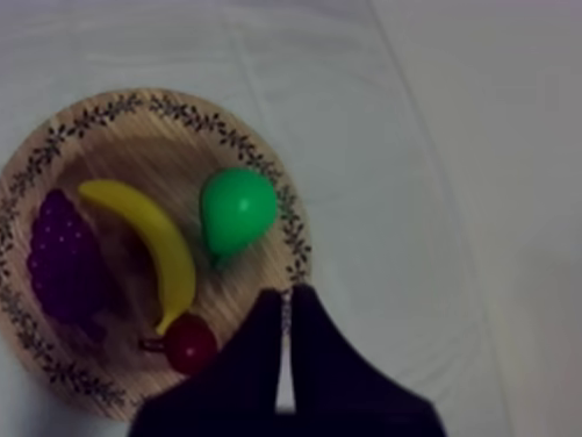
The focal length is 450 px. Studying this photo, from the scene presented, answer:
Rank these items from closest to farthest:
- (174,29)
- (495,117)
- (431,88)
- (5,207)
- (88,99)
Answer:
(5,207), (88,99), (174,29), (495,117), (431,88)

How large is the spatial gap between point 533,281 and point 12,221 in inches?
21.71

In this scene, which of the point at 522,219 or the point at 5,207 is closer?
the point at 5,207

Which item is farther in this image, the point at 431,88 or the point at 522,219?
the point at 431,88

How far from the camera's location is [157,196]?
397mm

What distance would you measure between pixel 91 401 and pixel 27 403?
2.40 inches

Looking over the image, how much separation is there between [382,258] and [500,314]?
0.190 metres

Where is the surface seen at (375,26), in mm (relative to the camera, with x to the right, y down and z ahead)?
(106, -243, 526)

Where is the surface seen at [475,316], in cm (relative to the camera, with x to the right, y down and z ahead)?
(23.4, 12.5, 53.0)

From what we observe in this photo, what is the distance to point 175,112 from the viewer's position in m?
0.406

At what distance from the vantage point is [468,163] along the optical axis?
1.672 ft

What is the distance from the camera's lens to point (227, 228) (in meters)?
0.374

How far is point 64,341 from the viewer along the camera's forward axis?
1.118 ft

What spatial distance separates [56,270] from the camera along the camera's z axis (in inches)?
12.26

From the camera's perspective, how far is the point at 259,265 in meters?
0.420

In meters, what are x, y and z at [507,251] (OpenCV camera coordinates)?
(0.259, 0.040, 0.498)

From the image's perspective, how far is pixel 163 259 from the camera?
36.3cm

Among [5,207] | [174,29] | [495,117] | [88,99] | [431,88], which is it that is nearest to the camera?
[5,207]

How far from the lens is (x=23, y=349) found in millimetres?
322

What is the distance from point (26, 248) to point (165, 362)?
15.8 centimetres

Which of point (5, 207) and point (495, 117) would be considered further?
point (495, 117)

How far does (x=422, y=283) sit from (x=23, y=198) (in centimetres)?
42.3

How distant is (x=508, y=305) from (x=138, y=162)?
45.6cm
